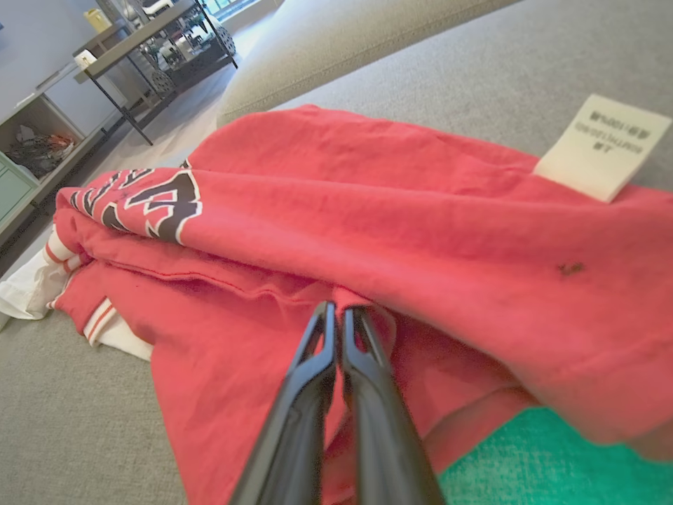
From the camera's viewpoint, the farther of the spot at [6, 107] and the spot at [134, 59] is the spot at [134, 59].
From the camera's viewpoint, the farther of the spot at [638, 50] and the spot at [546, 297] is the spot at [638, 50].
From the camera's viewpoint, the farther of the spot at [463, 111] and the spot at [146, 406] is the spot at [463, 111].
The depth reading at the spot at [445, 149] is 6 inches.
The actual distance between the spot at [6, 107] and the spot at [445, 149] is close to 118 inches.
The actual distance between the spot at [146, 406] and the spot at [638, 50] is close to 11 inches.
